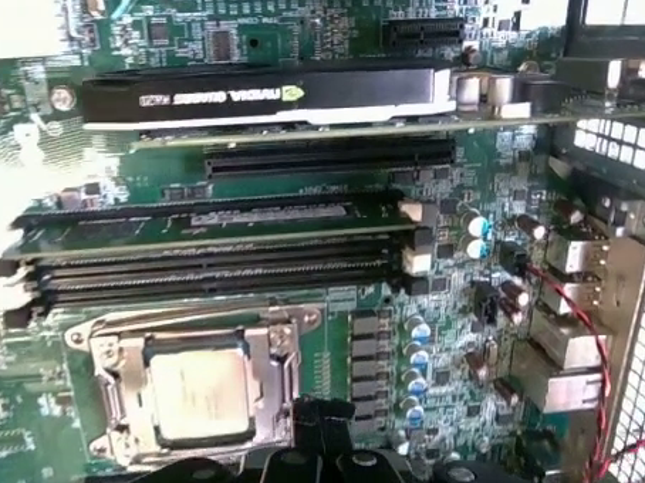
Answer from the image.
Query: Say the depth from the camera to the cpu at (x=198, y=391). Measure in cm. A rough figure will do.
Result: 22 centimeters
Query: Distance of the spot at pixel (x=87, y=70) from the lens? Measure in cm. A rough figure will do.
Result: 18 centimeters
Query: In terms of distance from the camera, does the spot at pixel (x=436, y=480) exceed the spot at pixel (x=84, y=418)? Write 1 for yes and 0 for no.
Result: 0
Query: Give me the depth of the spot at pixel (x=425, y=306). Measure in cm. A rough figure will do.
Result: 24 centimeters
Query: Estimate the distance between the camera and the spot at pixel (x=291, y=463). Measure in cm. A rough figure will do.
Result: 11 centimeters
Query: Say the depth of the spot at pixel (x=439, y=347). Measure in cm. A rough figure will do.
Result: 25 centimeters
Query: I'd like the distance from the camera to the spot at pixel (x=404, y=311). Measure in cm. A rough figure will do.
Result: 24 centimeters
